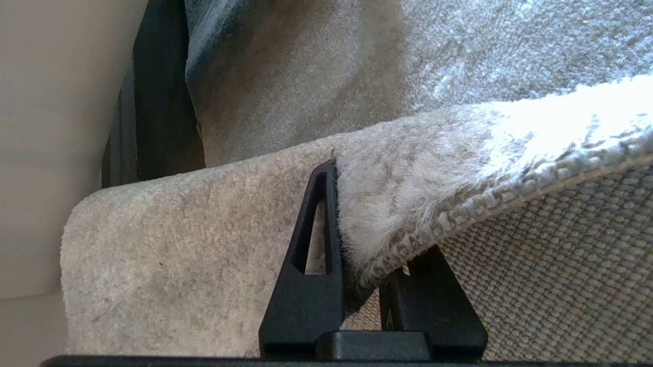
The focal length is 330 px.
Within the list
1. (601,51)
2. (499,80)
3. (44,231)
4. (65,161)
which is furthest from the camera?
(44,231)

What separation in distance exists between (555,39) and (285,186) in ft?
0.488

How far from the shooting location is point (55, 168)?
296 millimetres

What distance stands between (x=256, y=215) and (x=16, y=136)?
234 mm

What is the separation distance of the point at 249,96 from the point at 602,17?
0.336 metres

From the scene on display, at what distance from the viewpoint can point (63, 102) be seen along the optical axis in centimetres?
23.3

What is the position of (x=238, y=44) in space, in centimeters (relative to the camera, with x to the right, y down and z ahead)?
(-11.9, -18.3, 42.4)

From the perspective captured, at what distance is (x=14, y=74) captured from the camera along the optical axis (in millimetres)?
200

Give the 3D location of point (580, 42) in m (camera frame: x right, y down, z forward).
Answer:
(0.117, -0.066, 0.149)

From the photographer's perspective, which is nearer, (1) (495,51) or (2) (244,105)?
(1) (495,51)

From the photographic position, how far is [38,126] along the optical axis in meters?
0.244

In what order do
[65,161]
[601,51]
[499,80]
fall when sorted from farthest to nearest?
1. [65,161]
2. [499,80]
3. [601,51]

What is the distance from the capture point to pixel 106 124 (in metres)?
0.284

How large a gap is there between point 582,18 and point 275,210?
0.546ft

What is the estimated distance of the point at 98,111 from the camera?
0.259 m

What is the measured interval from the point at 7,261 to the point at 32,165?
0.859 ft

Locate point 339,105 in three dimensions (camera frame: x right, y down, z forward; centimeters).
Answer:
(0.9, -6.5, 27.1)

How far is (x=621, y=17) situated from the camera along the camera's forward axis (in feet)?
0.456

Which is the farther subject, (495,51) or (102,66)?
(102,66)

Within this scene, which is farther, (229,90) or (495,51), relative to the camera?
(229,90)

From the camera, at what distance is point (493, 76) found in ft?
0.583

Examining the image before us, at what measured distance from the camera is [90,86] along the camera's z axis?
232 millimetres

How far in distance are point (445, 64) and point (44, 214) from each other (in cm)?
44.2
